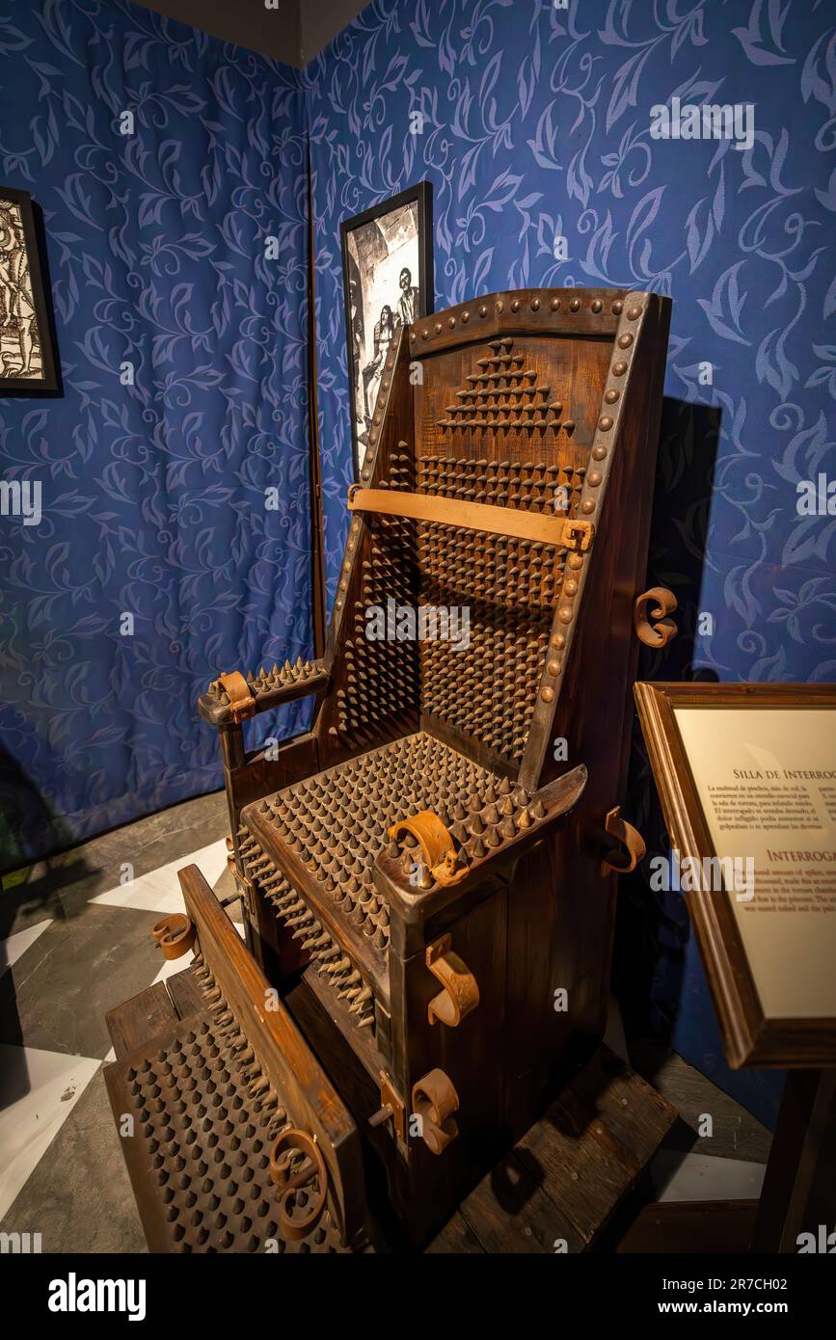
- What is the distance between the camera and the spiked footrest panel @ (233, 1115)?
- About 96.9 centimetres
